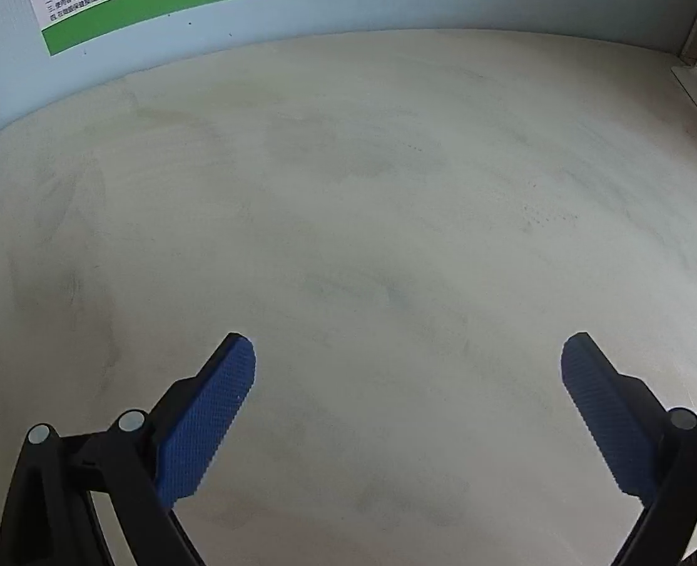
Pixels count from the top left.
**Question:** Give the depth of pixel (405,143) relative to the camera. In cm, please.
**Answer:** around 33.9 centimeters

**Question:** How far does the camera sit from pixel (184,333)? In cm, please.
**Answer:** around 26.0 centimeters

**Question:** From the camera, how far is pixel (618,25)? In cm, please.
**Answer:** around 44.2 centimeters

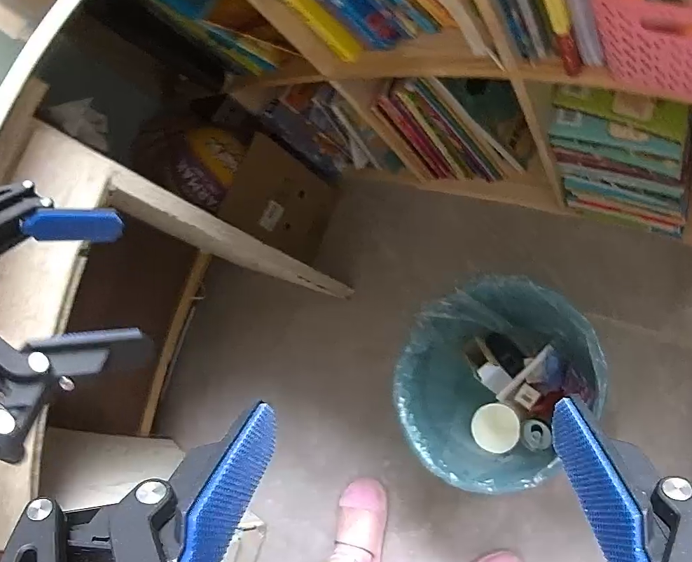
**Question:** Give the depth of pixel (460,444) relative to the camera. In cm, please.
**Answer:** around 52.9 centimeters

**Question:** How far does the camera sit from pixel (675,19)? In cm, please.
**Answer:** around 22.1 centimeters

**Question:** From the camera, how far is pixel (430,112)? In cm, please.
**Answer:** around 67.1 centimeters

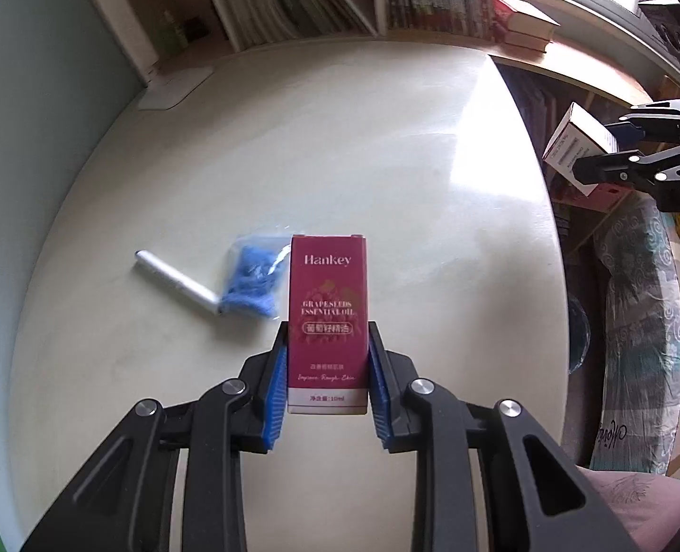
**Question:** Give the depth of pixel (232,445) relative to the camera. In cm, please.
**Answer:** around 6.1 centimeters

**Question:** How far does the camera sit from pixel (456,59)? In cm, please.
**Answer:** around 30.4 centimeters

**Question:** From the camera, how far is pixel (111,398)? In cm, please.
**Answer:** around 18.7 centimeters

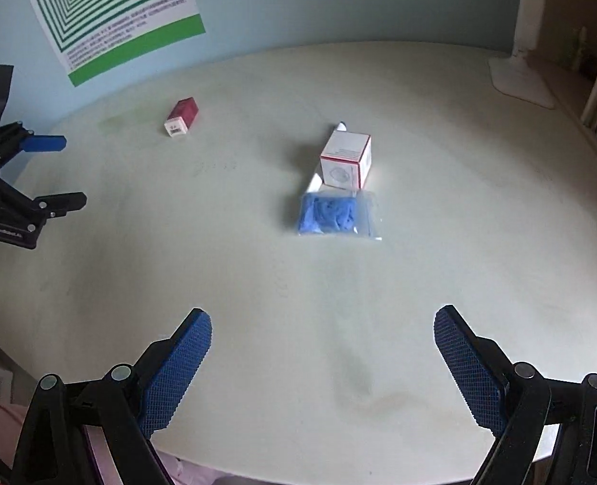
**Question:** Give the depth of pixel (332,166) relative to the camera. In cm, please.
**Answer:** around 26.8 centimeters

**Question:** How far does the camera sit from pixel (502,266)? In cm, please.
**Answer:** around 21.6 centimeters

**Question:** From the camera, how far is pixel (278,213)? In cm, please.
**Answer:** around 29.2 centimeters

